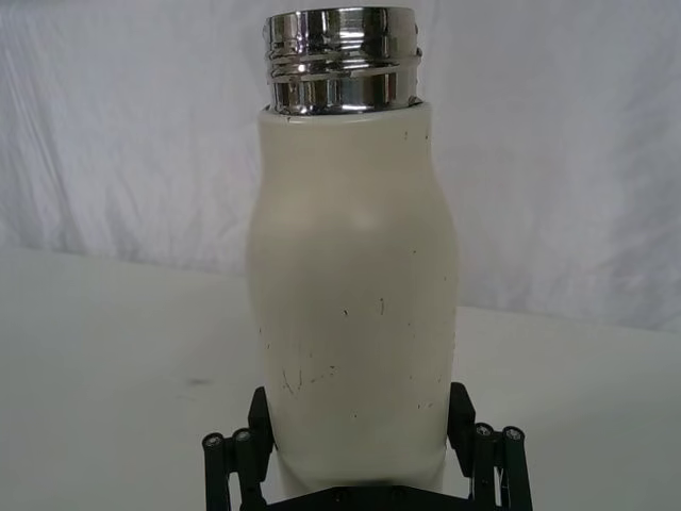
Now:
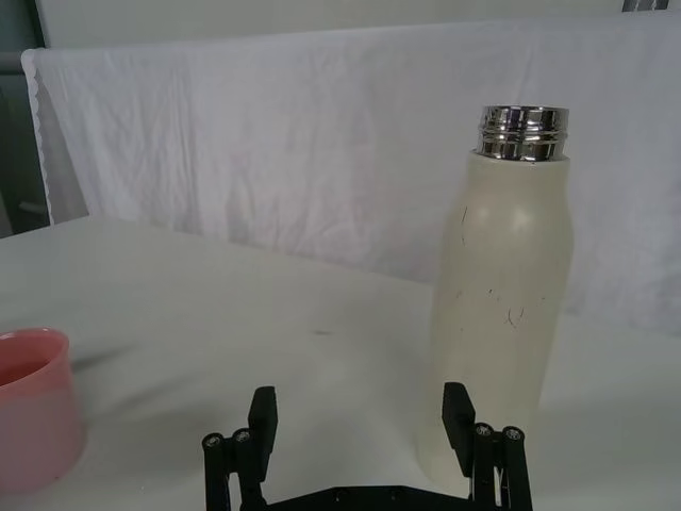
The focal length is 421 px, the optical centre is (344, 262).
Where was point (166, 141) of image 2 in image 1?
[18, 138]
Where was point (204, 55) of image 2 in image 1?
[40, 23]
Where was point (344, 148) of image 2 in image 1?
[229, 130]
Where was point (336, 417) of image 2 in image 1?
out of view
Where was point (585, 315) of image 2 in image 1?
[533, 307]
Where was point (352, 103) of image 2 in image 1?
[230, 72]
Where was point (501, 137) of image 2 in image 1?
[300, 70]
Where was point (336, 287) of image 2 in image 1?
[230, 308]
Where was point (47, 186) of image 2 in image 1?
out of view
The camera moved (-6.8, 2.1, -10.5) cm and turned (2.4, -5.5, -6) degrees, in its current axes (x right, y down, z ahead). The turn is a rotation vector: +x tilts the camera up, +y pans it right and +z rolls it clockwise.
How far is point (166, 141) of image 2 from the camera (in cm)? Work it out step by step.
Match in image 1: (18, 138)
Lens distortion: small
Without the rotation = (18, 138) rotated by (-2.4, 5.5, 6) degrees = (94, 135)
Parallax in x = 94 - 166 = -72 px
Pixels from centre = 94 - 344 = -250 px
Depth = (focal length × move right - pixels from centre × move ahead) / parallax = (421 × (-6.8) - (-250) × (-10.5)) / (-72) = (-2862.8 - 2625) / (-72) = -5487.8 / (-72) = 76.2 cm
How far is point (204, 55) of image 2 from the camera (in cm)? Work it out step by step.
Match in image 1: (40, 23)
Lens distortion: small
Without the rotation = (40, 23) rotated by (-2.4, 5.5, 6) degrees = (127, 33)
Parallax in x = 127 - 204 = -77 px
Pixels from centre = 127 - 344 = -217 px
Depth = (focal length × move right - pixels from centre × move ahead) / parallax = (421 × (-6.8) - (-217) × (-10.5)) / (-77) = (-2862.8 - 2278.5) / (-77) = -5141.3 / (-77) = 66.8 cm
